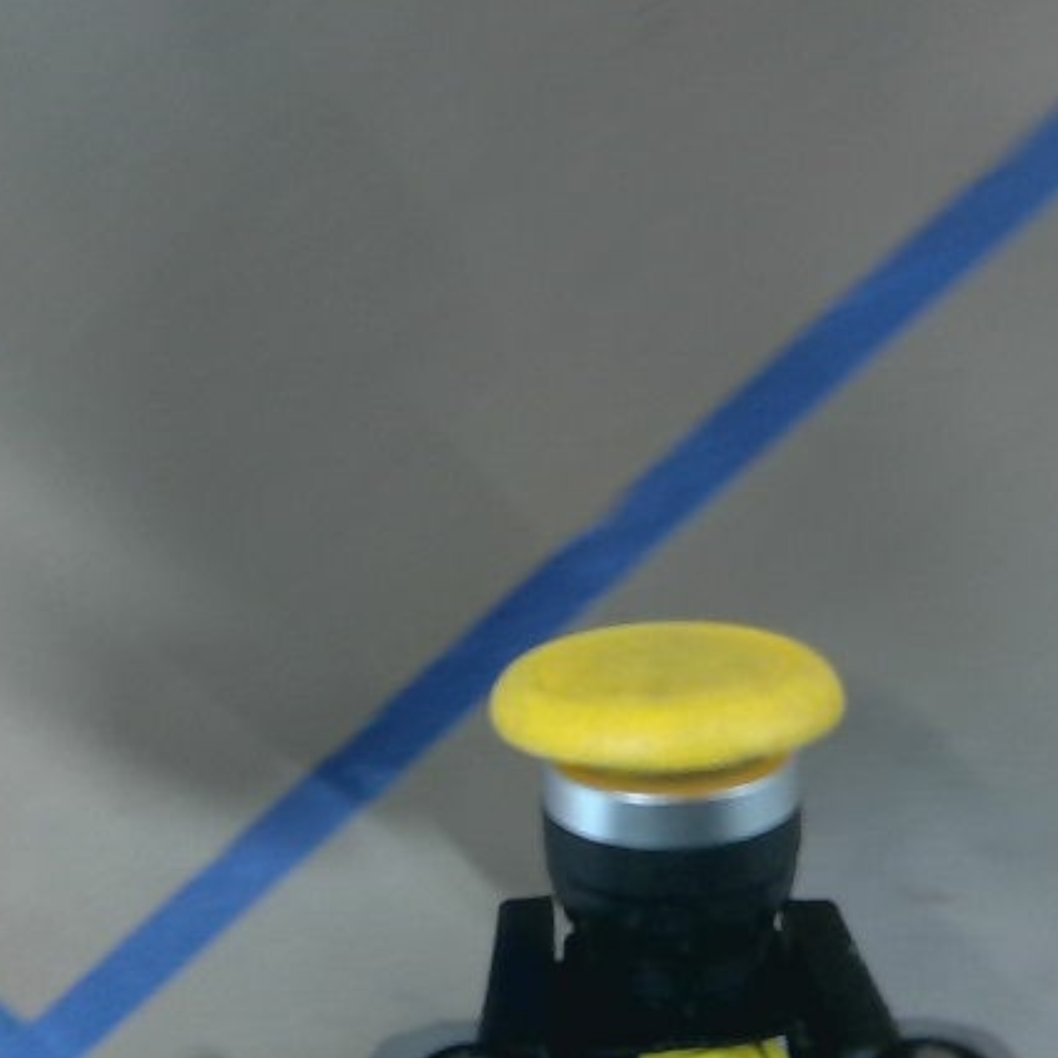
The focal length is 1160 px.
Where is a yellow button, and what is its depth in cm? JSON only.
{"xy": [650, 699], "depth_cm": 12.4}
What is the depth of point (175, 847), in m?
0.176
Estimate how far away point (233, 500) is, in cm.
16.6
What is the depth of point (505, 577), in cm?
17.2
